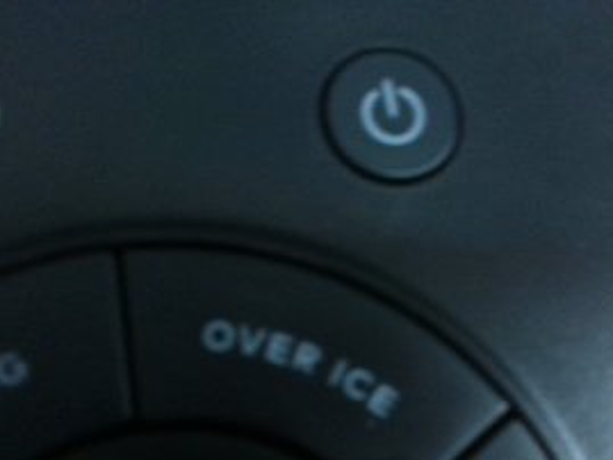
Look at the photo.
In this image, the depth of the round power button is roughly 6 cm.
The width of the round power button is 1 cm.
